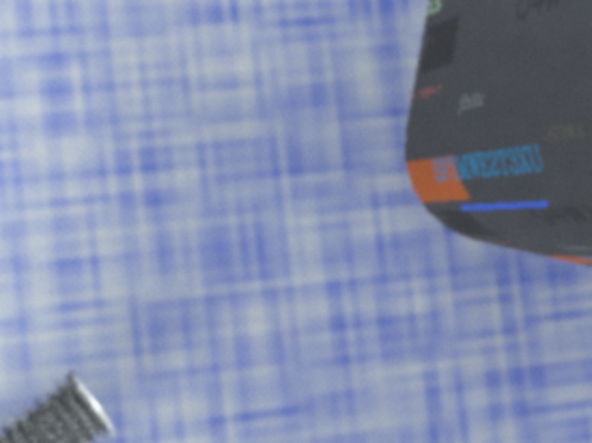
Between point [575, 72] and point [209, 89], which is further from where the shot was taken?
point [209, 89]
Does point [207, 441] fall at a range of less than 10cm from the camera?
no
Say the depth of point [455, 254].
16.3cm
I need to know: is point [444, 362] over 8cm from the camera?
yes
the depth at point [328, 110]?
15.7cm
